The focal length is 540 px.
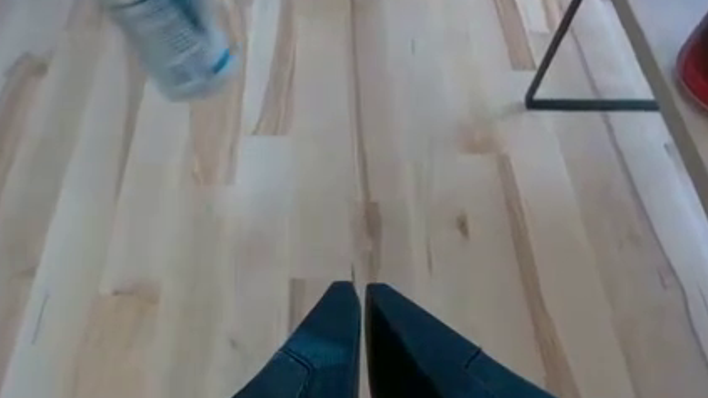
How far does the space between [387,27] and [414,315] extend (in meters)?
0.48

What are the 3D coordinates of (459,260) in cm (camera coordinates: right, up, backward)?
(7.5, -4.4, -39.4)

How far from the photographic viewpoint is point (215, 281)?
0.37 m

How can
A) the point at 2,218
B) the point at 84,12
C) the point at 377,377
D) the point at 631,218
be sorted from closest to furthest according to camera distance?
the point at 377,377 < the point at 2,218 < the point at 631,218 < the point at 84,12

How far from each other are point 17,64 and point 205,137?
20.0 centimetres

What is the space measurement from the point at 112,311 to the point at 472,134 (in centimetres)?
31.0

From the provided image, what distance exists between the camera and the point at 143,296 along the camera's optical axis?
14.21 inches

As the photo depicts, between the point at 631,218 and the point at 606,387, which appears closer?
the point at 606,387

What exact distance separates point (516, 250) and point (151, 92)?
0.33 meters

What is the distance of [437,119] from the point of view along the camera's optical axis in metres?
0.47

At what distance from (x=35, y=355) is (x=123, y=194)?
13.0 centimetres

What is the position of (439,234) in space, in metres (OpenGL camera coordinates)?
(0.062, -0.027, -0.405)

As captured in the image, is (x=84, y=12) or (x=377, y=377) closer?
(x=377, y=377)

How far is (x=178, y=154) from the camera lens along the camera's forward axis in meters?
0.43

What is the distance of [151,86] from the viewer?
47.2 cm

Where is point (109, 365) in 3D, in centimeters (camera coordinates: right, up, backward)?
(-15.6, -10.6, -33.4)

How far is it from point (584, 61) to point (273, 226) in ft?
1.10

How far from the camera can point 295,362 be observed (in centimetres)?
7.1

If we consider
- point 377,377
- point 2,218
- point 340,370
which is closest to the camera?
point 340,370

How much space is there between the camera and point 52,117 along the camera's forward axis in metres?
0.44

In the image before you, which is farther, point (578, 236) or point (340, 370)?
point (578, 236)

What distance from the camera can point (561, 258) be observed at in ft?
1.31

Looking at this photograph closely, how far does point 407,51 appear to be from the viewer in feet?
1.69
